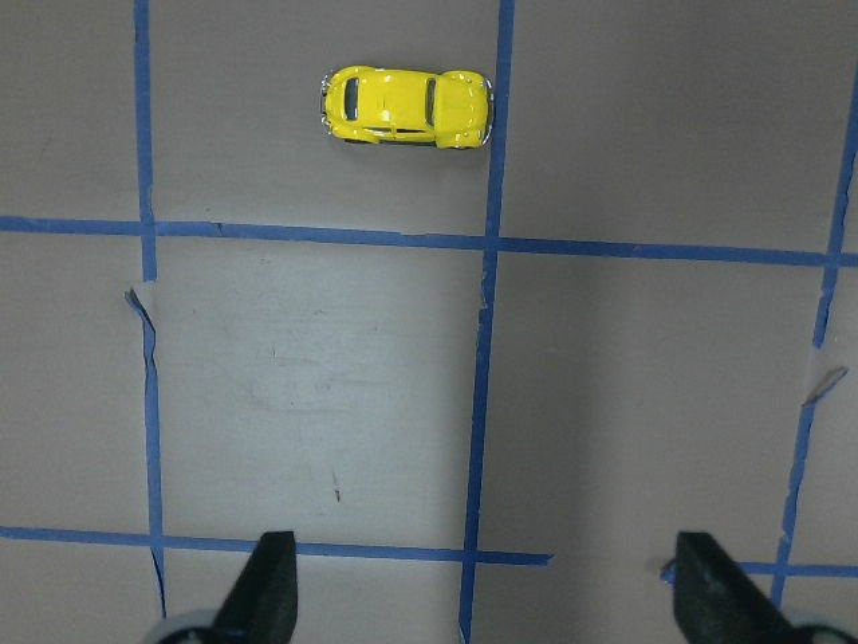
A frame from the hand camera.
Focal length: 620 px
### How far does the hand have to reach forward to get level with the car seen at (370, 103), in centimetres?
Still 25.2 centimetres.

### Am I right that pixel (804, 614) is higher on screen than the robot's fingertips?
No.

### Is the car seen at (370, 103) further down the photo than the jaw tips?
No.

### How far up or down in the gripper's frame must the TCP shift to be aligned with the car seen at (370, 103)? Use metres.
The gripper should go 0.169 metres up.

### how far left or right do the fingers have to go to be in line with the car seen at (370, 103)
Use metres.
From here, 0.054 metres left.

